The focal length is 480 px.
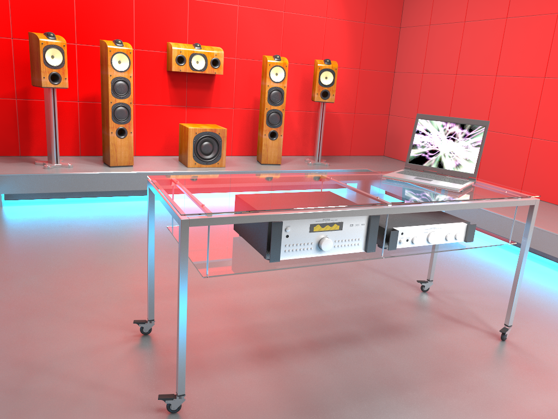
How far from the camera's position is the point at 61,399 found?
1.63m

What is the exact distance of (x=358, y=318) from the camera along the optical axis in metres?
2.34

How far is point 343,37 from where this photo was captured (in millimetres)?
5343

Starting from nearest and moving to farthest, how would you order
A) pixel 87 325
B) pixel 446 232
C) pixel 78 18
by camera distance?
pixel 446 232 < pixel 87 325 < pixel 78 18

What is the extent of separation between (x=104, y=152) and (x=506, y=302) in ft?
11.0

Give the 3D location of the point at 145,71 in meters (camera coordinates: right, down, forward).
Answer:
(-1.27, -1.31, 4.58)

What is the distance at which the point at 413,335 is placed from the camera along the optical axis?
2217mm

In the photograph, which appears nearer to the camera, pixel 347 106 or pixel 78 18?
pixel 78 18

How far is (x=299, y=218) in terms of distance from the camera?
1587 mm

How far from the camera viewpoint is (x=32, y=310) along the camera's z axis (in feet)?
7.19

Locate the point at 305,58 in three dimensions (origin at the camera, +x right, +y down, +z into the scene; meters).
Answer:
(0.29, -1.63, 5.22)

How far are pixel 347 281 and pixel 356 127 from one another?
331cm

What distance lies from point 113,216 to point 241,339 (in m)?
1.96

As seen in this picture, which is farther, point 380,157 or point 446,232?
point 380,157

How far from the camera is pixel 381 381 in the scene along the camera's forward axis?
1.86 meters

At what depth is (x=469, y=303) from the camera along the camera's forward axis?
103 inches

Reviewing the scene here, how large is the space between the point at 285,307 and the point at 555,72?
3127 mm

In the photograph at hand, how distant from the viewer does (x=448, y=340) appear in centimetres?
220

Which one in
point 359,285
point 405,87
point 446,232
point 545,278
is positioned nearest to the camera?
point 446,232

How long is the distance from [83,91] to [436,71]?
3.55m

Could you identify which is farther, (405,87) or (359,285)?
(405,87)

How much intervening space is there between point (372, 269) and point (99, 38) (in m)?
3.21

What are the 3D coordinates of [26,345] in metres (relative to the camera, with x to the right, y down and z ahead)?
(-1.01, 0.54, 1.92)
